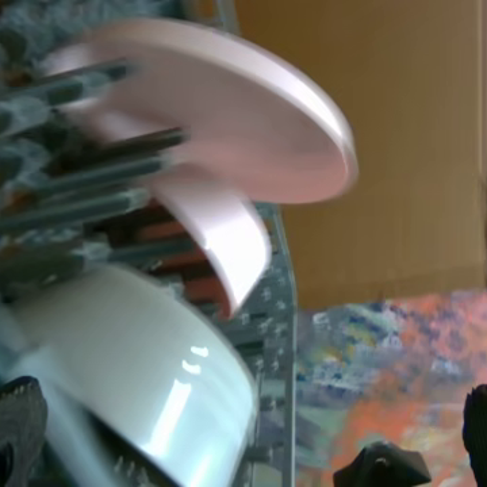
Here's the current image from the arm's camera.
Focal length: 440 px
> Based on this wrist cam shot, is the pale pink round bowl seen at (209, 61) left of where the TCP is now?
Yes.
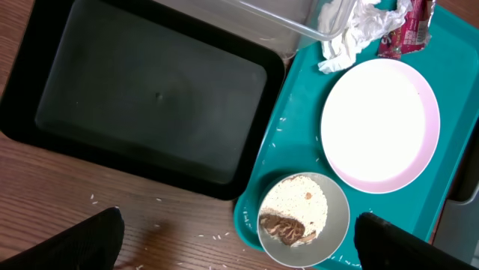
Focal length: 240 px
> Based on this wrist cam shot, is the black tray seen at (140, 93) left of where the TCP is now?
Yes.
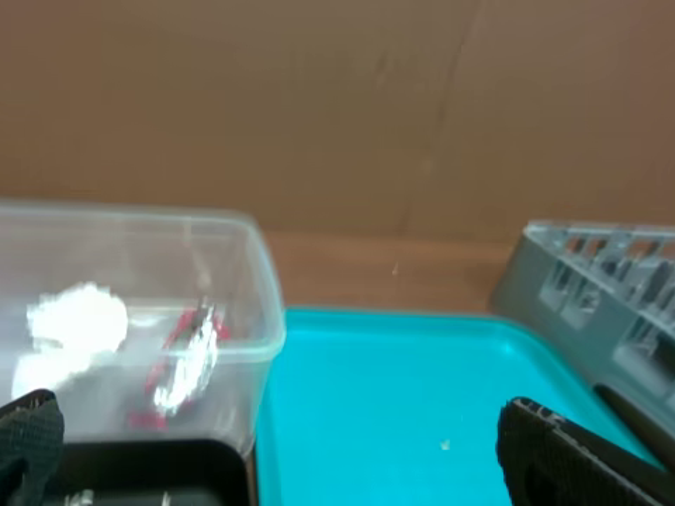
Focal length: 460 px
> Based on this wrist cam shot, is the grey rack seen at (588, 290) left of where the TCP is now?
No.
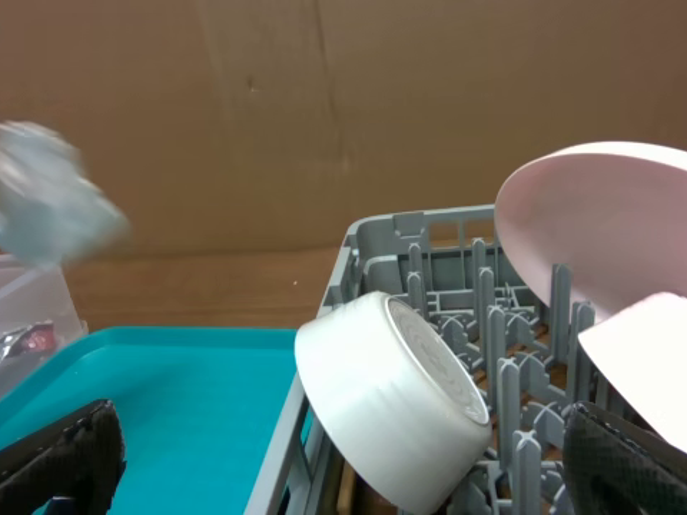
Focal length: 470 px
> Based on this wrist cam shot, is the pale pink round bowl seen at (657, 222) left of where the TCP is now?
No.
